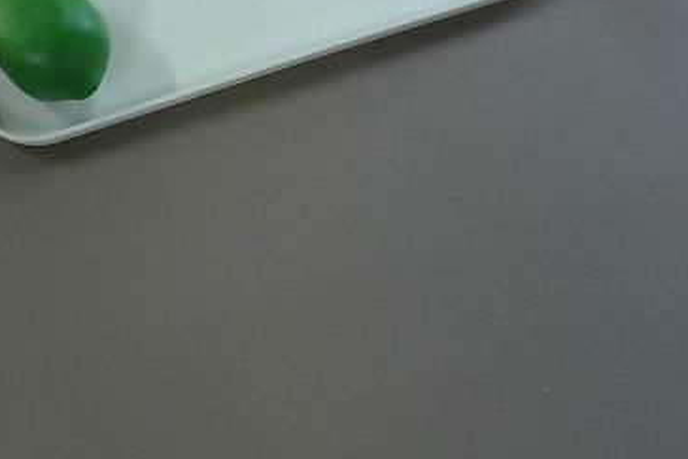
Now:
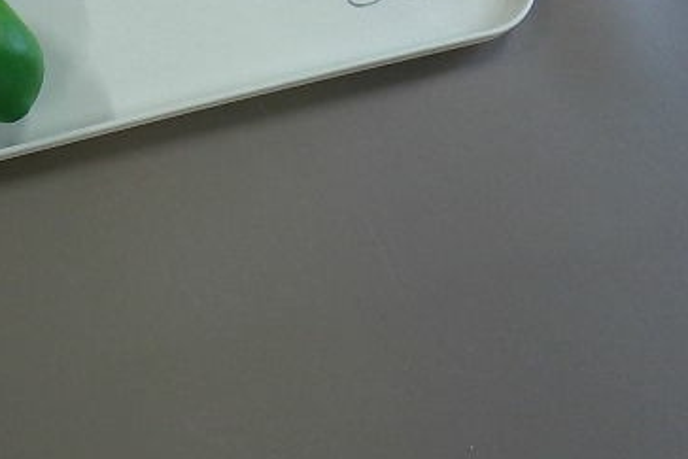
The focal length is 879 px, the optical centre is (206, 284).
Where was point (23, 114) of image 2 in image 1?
[93, 90]
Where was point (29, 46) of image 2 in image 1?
[96, 23]
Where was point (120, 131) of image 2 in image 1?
[185, 101]
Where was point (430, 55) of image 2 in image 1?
[485, 6]
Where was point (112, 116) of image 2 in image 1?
[177, 87]
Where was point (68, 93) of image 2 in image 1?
[133, 67]
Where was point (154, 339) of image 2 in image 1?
[231, 300]
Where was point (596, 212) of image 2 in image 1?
[661, 152]
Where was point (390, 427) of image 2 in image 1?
[467, 374]
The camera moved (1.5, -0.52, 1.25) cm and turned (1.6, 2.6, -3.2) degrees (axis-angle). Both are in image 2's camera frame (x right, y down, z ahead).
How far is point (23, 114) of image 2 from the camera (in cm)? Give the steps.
In image 1: (93, 90)
Lens distortion: small
Without the rotation = (93, 90) rotated by (-1.6, -2.6, 3.2) degrees = (63, 107)
Parallax in x = 63 − 23 = 40 px
Pixels from centre = 63 − 206 = -143 px
Depth = (focal length × move right − pixels from centre × move ahead) ÷ parallax = (879 × 1.5 − (-143) × 1.25) ÷ 40 = (1318.5 − (-178.75)) ÷ 40 = 1497.25 ÷ 40 = 37.4 cm
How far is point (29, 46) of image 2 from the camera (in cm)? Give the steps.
In image 1: (96, 23)
Lens distortion: small
Without the rotation = (96, 23) rotated by (-1.6, -2.6, 3.2) degrees = (70, 41)
Parallax in x = 70 − 29 = 41 px
Pixels from centre = 70 − 206 = -136 px
Depth = (focal length × move right − pixels from centre × move ahead) ÷ parallax = (879 × 1.5 − (-136) × 1.25) ÷ 41 = (1318.5 − (-170)) ÷ 41 = 1488.5 ÷ 41 = 36.3 cm
